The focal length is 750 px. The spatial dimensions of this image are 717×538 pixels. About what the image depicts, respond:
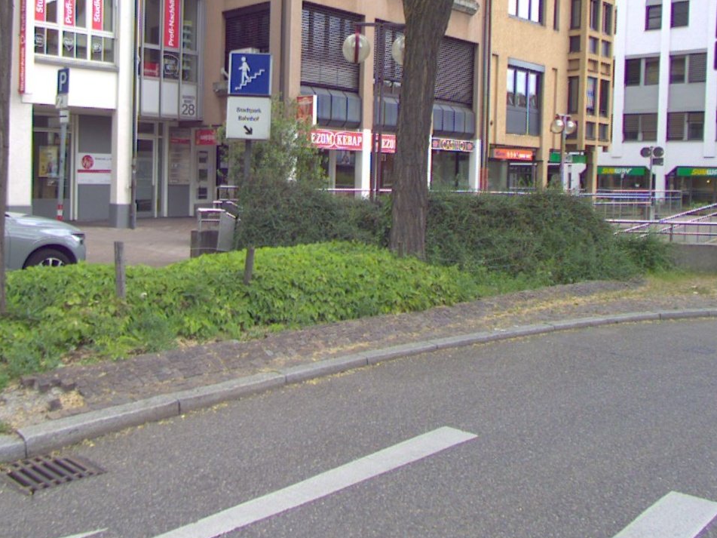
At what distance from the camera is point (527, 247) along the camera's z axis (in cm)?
1241

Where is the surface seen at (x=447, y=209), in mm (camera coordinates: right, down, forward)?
(1438, -976, 12981)

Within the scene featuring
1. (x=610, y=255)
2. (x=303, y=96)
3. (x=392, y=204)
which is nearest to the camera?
(x=392, y=204)

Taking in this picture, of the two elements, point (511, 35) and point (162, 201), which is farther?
point (511, 35)

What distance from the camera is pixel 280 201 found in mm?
12412

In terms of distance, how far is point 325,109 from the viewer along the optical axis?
21.8 metres

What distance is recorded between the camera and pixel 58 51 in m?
21.4

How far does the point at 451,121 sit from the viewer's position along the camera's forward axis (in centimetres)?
2687

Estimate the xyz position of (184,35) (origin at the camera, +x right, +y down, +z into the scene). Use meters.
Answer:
(-5.31, -6.88, 22.03)

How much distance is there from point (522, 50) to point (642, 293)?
2093cm

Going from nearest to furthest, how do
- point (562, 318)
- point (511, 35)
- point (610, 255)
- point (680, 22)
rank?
point (562, 318)
point (610, 255)
point (511, 35)
point (680, 22)

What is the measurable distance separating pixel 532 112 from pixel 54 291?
1089 inches

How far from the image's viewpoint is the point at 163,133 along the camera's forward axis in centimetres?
2343

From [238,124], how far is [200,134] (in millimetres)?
10993

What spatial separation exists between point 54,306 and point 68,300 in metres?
0.29

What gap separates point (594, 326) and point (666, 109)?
1726 inches

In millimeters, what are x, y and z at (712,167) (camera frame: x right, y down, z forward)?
(20161, -5859, 47761)

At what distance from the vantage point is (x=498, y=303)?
9.08 meters

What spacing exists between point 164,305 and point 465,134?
23.0 m

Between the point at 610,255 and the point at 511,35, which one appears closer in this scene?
the point at 610,255

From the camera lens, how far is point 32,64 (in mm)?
16589

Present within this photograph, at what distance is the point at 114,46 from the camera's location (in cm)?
1888

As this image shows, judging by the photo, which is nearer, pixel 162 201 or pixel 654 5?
pixel 162 201
